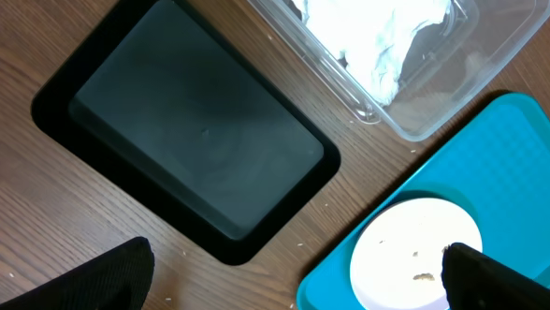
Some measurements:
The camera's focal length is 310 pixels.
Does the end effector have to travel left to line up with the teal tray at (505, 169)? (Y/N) N
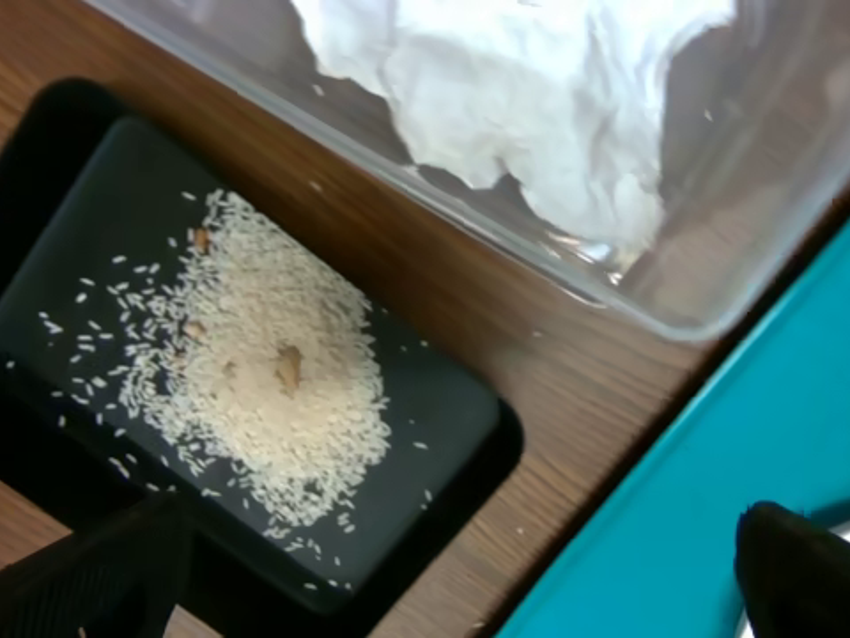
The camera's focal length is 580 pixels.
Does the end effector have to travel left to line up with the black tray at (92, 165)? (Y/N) Y
